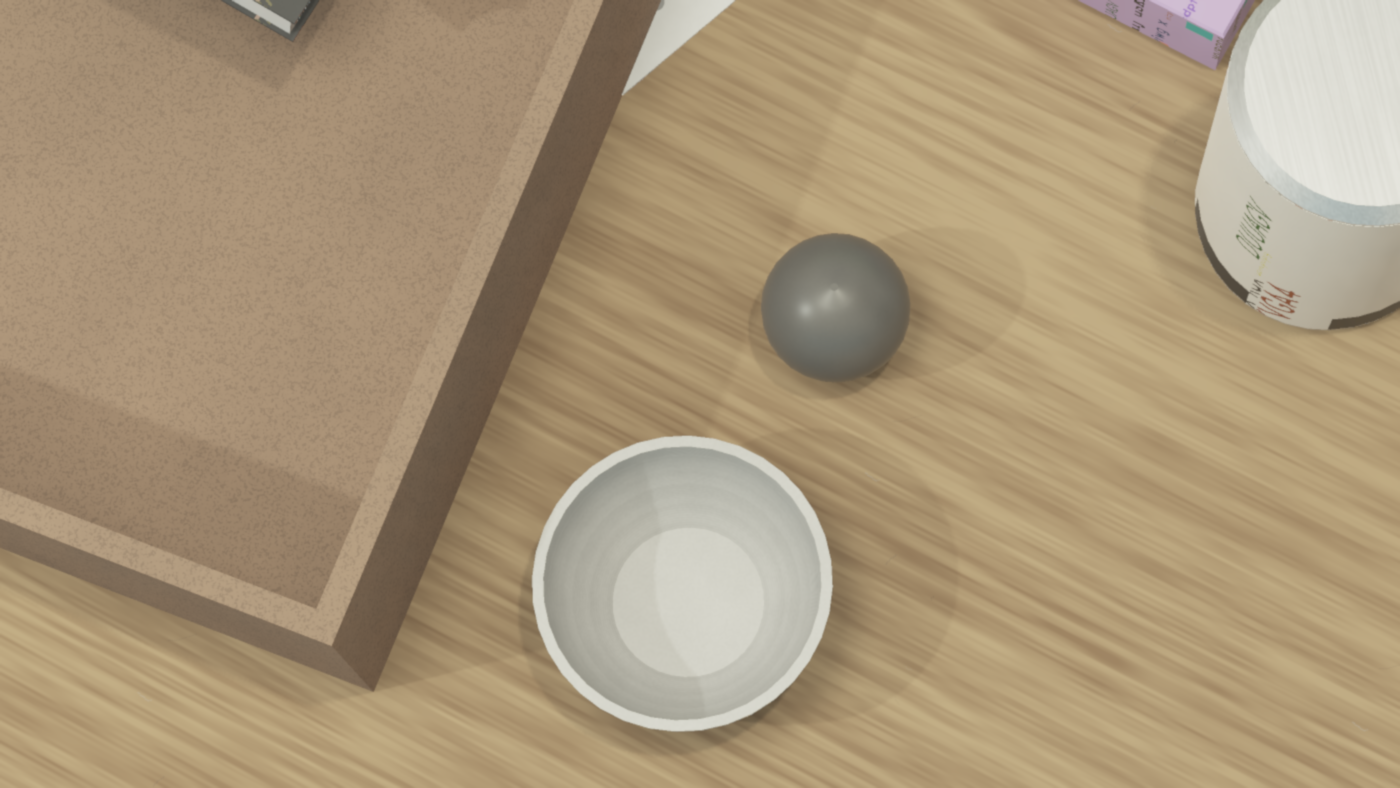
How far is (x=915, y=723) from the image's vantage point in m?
0.963

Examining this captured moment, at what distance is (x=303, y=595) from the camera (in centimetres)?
97.9

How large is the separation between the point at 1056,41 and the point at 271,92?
23.5cm

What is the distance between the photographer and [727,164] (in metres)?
1.007

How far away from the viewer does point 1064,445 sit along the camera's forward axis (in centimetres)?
98.0

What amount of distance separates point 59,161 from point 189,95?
0.043 meters

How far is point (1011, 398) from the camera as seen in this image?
0.985 meters

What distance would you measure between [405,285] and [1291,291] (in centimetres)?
25.7

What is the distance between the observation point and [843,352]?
95.5cm

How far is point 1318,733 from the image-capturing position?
956mm

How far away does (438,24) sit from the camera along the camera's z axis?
3.347 ft

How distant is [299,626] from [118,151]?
0.617ft

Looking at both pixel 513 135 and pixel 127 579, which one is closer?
pixel 127 579

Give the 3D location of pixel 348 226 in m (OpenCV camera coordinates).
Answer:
(-0.104, -0.050, 1.006)

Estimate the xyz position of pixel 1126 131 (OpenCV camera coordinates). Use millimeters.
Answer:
(126, -77, 1003)
